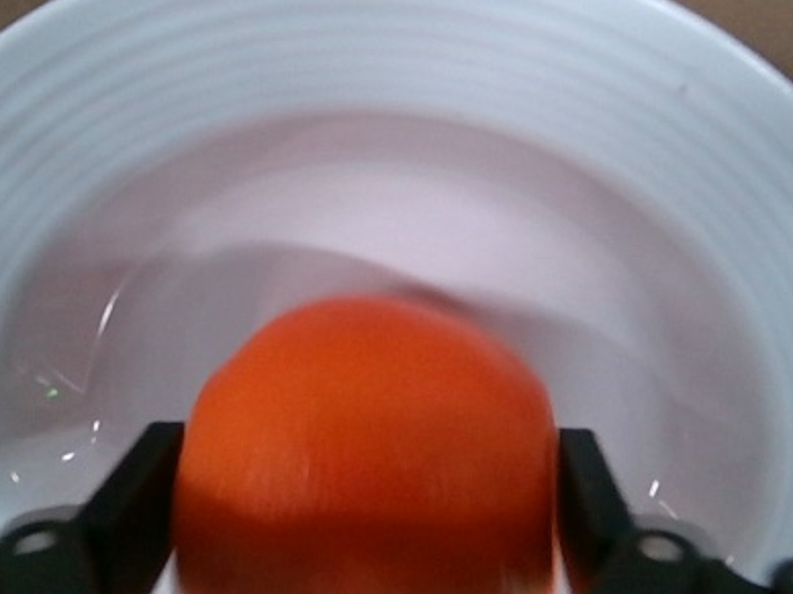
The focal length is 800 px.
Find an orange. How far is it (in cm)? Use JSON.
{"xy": [366, 482], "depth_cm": 12.1}
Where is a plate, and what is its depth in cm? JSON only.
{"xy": [244, 127], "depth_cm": 14.5}
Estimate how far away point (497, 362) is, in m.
0.142
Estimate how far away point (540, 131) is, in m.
0.142
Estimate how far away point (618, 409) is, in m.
0.167
